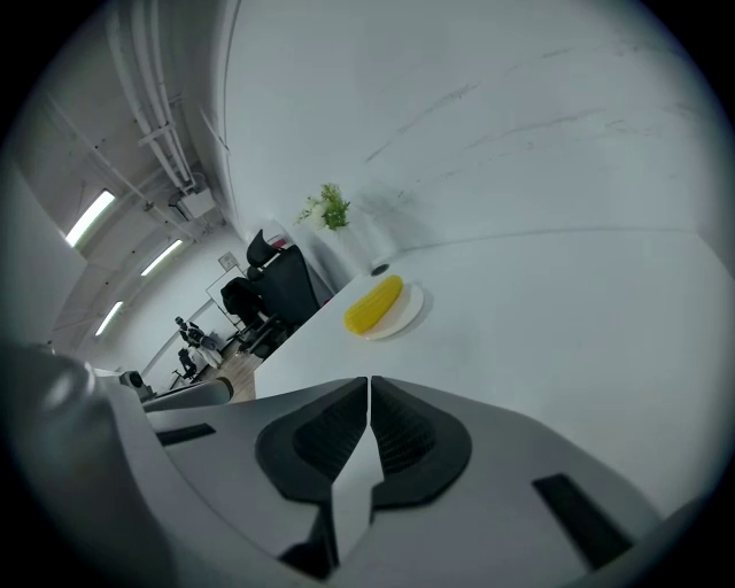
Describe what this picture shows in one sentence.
A fisheye view over a dark-fingered gripper facing a white table with an ear of corn on a white plate, with flowers, an office chair and ceiling lights off to the left.
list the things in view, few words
corn, plate, white table, flowers, office chair, ceiling lights, pipes, gripper
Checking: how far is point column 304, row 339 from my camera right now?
45.7 cm.
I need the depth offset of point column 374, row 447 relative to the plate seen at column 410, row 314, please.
-15.3 cm.
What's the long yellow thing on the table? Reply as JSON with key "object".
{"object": "corn"}
